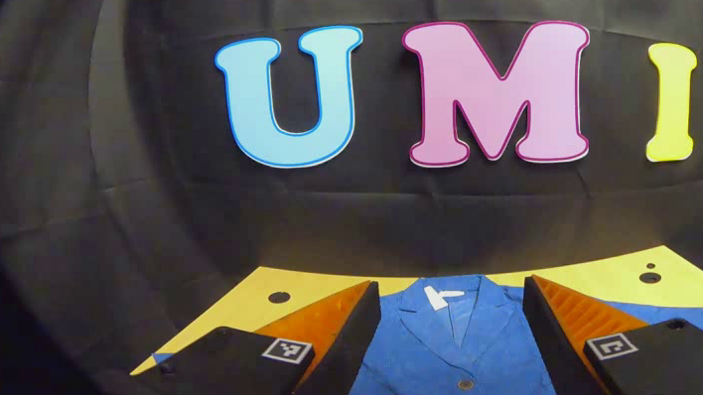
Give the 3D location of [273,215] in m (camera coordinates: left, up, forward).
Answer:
(0.179, -0.051, 0.711)

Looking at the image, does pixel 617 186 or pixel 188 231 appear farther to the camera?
pixel 188 231

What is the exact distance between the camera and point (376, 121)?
0.55 metres

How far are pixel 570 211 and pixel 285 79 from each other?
625 mm

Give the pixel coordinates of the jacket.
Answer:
(458, 376)

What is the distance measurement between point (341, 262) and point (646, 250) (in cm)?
72.0

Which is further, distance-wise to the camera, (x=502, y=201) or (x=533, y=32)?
(x=502, y=201)

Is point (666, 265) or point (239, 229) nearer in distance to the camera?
point (666, 265)

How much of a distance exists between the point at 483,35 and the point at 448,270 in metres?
0.54

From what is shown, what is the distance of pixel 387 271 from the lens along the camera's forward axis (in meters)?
0.70

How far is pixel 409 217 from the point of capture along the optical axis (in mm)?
615

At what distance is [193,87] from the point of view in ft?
2.08

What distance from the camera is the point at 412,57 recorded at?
0.47m

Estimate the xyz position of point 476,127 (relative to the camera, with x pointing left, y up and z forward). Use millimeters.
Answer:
(-210, 134, 496)

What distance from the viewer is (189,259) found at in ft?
2.66

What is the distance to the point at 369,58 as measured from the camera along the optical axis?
1.630ft

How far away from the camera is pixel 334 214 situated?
0.66m

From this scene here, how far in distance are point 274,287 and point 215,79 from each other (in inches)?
20.39
